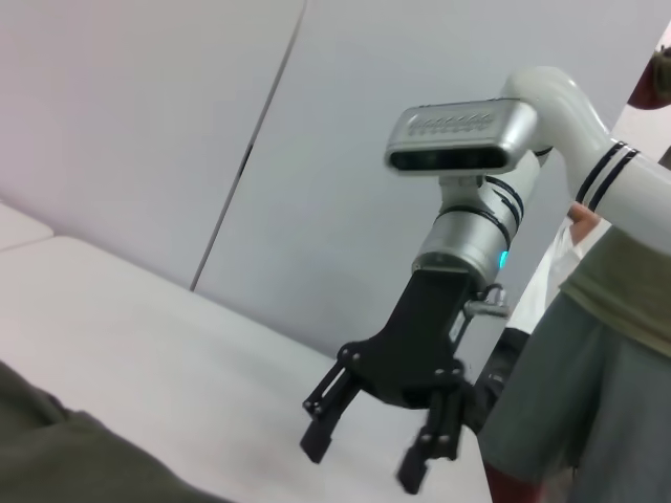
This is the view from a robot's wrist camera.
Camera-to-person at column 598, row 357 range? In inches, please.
37.1
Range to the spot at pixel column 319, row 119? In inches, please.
30.5
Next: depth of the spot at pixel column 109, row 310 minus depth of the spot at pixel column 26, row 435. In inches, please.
10.0
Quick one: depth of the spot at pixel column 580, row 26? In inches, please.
28.3
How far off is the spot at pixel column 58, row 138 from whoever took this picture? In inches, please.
32.1
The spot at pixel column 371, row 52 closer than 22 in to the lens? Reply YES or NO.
NO
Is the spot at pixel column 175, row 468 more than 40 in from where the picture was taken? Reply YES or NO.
NO
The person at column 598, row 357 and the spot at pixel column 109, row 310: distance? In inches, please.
27.0
